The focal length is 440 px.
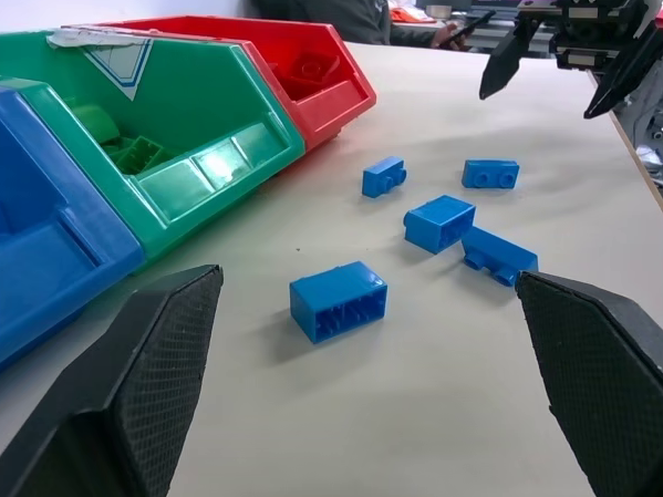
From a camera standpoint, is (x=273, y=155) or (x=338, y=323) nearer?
(x=338, y=323)

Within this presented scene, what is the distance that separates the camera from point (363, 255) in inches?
8.48

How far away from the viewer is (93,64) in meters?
0.280

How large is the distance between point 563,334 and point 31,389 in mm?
156

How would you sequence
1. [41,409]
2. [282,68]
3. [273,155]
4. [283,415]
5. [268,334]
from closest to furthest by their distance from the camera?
[41,409], [283,415], [268,334], [273,155], [282,68]

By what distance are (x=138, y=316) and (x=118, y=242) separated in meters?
0.092

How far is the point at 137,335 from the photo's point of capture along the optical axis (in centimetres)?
6.6

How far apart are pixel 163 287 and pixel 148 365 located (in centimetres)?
2.0

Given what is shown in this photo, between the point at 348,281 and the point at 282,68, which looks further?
the point at 282,68

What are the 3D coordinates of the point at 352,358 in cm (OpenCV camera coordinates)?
(0.8, 4.0, 15.7)

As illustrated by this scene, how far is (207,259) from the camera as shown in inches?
8.22

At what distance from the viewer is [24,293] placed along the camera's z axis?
12.5 centimetres

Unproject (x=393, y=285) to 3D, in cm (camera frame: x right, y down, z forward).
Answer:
(2.8, 1.7, 19.5)

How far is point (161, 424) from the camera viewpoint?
0.067 metres

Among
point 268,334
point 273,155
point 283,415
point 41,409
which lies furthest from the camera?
point 273,155

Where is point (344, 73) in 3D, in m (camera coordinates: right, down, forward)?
(0.010, -0.134, 0.335)

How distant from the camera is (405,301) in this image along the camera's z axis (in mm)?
185

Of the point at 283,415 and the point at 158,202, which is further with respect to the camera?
the point at 158,202

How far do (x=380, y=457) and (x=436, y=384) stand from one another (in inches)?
1.40

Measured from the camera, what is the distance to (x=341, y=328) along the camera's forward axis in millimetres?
167

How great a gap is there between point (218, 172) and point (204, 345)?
0.129 meters

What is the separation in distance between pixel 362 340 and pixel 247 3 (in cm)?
105.9

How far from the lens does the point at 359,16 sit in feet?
3.924
